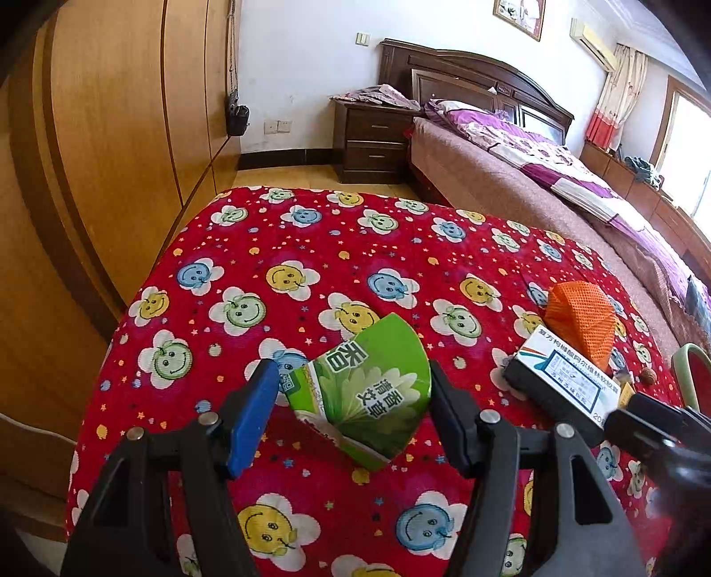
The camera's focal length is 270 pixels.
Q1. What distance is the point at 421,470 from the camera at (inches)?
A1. 4.3 in.

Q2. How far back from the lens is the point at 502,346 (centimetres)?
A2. 16.8 cm, roughly.

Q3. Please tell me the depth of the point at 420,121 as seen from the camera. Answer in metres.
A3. Its depth is about 1.322 m.

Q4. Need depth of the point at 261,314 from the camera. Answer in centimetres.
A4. The point at 261,314 sits about 16.7 cm away.

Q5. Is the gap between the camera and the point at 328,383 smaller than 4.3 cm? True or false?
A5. False.

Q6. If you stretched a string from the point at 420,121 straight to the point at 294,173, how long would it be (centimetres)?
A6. It comes to 85.0 cm.

